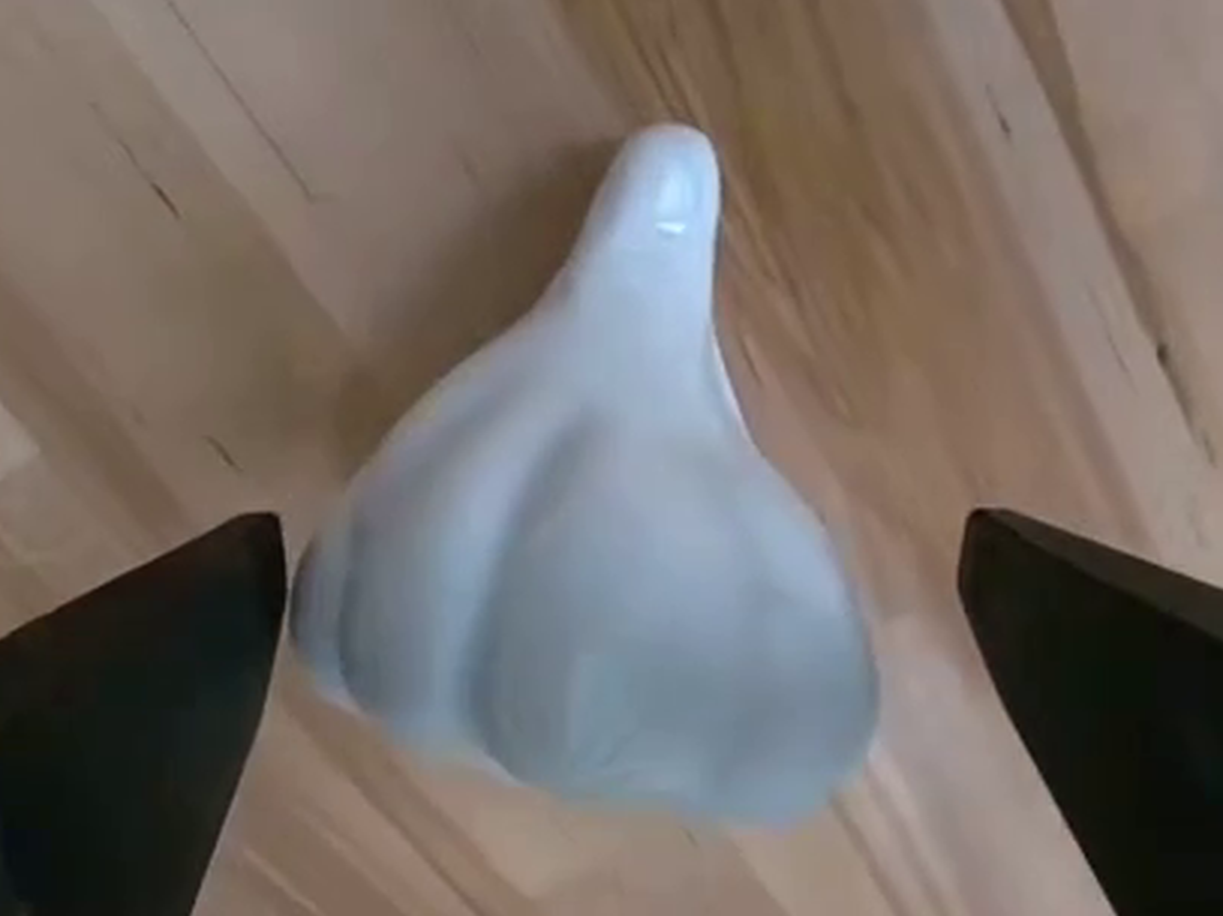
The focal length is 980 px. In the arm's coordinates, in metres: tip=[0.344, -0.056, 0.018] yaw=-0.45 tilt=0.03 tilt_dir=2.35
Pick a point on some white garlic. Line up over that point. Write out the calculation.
White garlic: pixel (593, 596)
Where the gripper would land: (645, 551)
Gap right in the image ≈ -0.005 m
Gap up in the image ≈ 0.000 m
Image right, in the arm's axes = (cos(yaw), sin(yaw)) = (cos(-0.45), sin(-0.45)) = (0.900, -0.435)
Image up, in the arm's axes = (-sin(yaw), cos(yaw)) = (0.435, 0.900)
Move = gap right * image right + gap up * image up = -0.005 * (0.900, -0.435) + 0.000 * (0.435, 0.900) = (-0.005, 0.002) m
New position = tip + move = (0.344, -0.056) + (-0.005, 0.002) = (0.339, -0.054) m
Length of the move = sqrt((-0.005)^2 + 0.002^2) = 0.005 m
Lined up before the move (within 0.02 m)? 0.005 < 0.02, so yes
